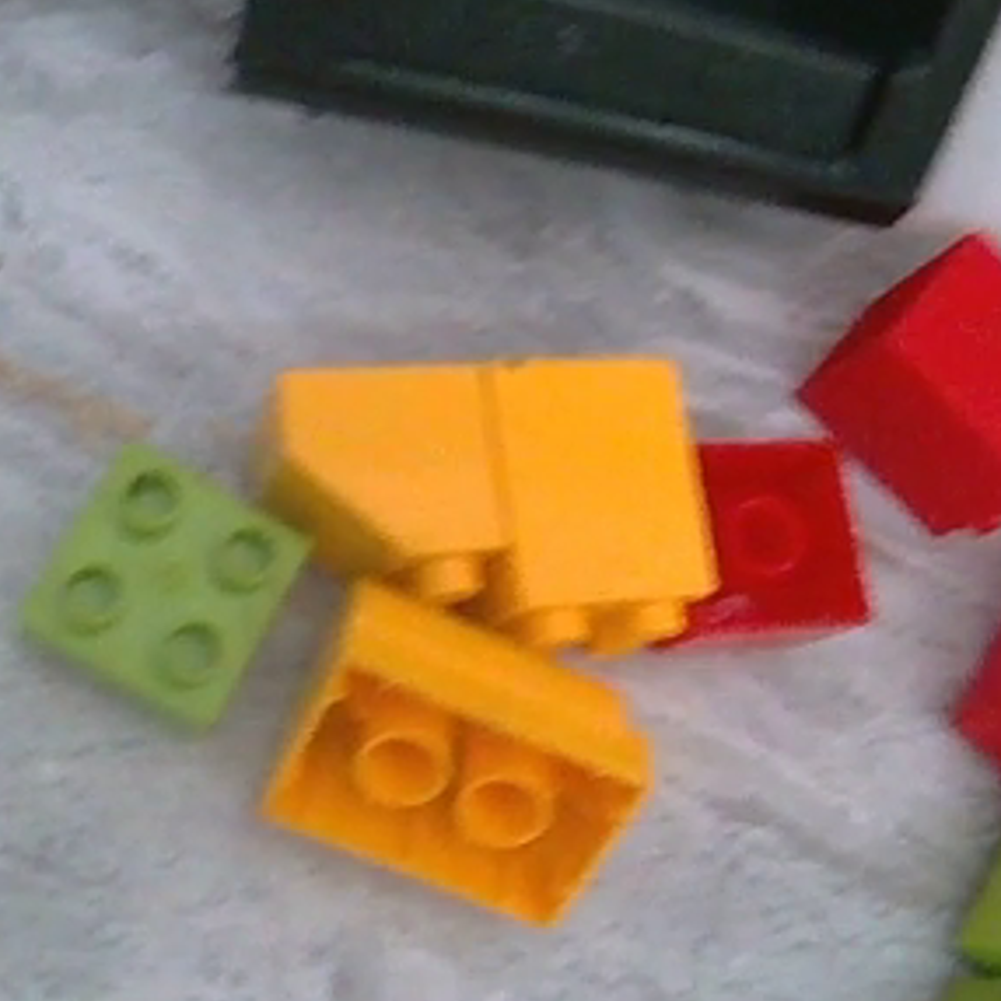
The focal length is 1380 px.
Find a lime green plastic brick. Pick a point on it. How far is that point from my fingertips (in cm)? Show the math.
Where the fingertips would meet: at (438, 991), depth ≈ 9.3 cm
Lime green plastic brick: at (166, 579), depth ≈ 19.6 cm
Forward = object depth - fingertip depth = 19.6 - 9.3 = 10.3 cm
Right of the fingertips ≈ -3.7 cm
Down from the fingertips ≈ -2.0 cm
Total distance = sqrt(forward^2 + right^2 + down^2) = sqrt(10.3^2 + (-3.7)^2 + (-2.0)^2) = 11.1 cm
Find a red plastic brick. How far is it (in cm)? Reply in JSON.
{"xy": [967, 393], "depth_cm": 23.1}
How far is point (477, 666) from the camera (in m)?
0.193
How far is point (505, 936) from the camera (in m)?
0.215
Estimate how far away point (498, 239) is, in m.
0.252
